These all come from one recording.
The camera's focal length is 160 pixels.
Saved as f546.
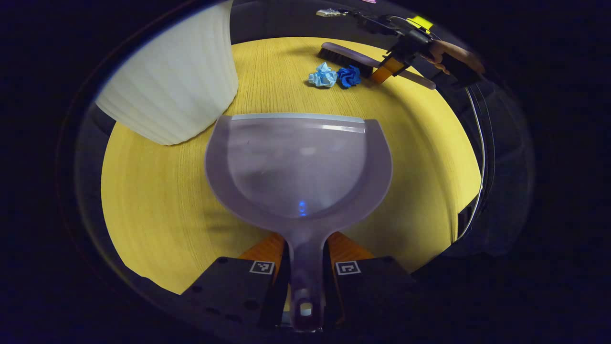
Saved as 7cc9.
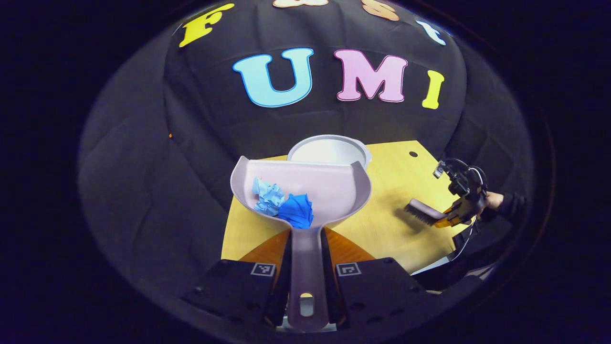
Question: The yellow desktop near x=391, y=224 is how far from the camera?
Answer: 17.3 in.

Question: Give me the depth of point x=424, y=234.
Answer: 14.7 in.

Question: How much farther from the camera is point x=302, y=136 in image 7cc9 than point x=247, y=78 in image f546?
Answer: 20.4 in.

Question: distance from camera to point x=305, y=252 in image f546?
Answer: 4.2 in.

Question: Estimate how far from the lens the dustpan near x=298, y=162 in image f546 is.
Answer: 6.4 in.

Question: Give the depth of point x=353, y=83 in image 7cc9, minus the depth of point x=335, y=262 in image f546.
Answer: 16.5 in.

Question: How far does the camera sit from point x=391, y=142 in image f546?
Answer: 7.6 in.

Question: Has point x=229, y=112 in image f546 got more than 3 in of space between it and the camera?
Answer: Yes.

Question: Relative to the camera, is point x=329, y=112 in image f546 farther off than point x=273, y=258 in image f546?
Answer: Yes.

